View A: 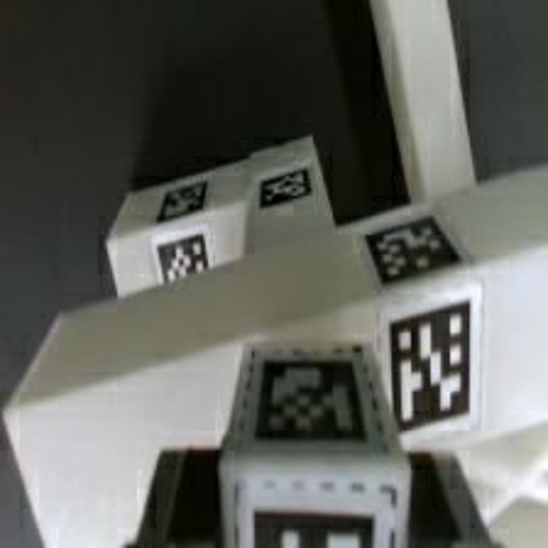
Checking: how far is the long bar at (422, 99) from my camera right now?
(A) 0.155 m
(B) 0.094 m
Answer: (A)
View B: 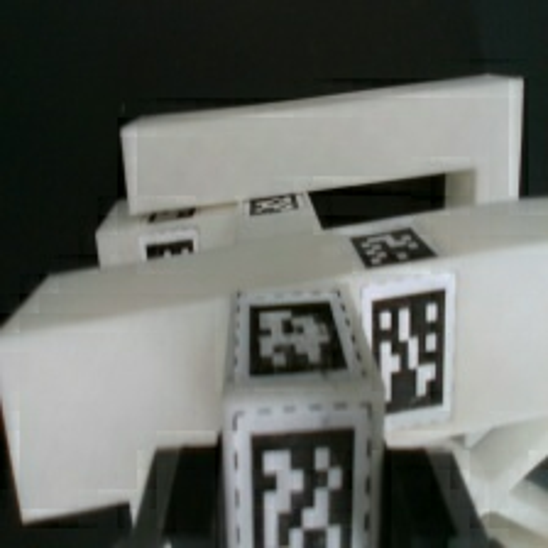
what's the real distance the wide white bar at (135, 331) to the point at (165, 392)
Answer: 0.013 m
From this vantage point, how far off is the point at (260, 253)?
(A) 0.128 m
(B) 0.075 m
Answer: (A)
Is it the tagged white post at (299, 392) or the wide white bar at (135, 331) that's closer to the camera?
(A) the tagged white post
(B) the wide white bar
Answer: (A)
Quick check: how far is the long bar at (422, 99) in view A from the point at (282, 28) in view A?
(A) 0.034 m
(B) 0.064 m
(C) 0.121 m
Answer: (B)
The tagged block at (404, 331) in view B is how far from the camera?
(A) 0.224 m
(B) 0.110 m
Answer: (B)
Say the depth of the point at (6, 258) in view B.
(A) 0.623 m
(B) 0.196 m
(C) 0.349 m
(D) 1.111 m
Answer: (B)
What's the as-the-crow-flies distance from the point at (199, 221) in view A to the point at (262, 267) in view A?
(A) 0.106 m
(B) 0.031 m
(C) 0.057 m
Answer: (C)
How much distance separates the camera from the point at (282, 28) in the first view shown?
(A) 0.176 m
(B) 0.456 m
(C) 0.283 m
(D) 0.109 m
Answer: (A)
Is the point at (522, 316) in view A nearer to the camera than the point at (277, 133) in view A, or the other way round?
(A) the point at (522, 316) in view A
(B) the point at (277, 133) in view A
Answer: (A)
